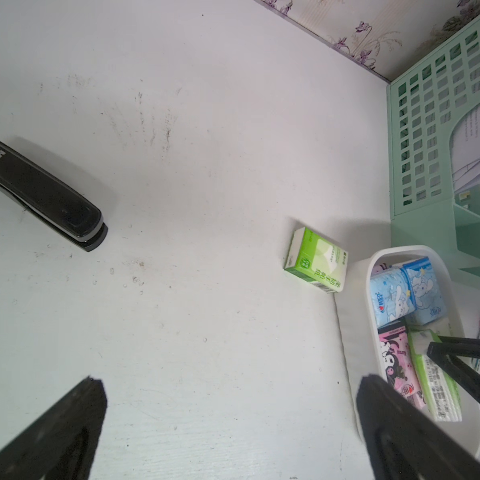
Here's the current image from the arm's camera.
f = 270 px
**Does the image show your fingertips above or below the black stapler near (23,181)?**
below

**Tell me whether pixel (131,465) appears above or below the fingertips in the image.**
below

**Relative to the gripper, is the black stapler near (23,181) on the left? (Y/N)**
Y

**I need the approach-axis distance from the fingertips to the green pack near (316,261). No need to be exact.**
216 mm

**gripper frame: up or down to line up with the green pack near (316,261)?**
down

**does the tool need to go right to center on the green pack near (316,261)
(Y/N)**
Y

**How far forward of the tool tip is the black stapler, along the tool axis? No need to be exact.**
146 mm

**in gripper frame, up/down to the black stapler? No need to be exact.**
up: 28 mm

